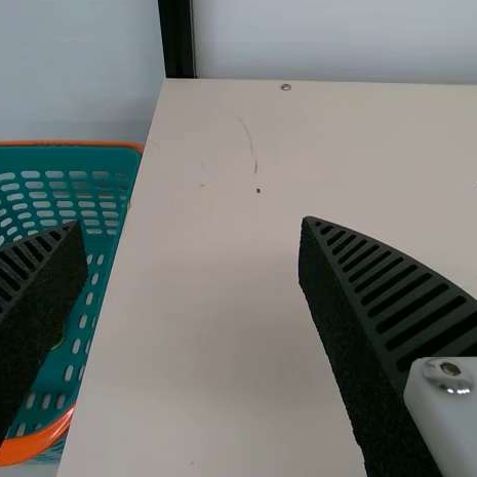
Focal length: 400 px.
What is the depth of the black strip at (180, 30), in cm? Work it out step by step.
Real size ≈ 3.8 cm
Opposite edges: (161, 32), (192, 30)
Apparent size = √((192 - 161)² + (32 - 30)²) = 31 px
Distance from the camera = focal length · real size / apparent size = 400 · 3.8 / 31 = 49.0 cm
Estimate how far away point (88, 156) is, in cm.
54.3
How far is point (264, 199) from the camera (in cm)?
39.6
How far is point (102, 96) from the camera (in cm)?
60.9
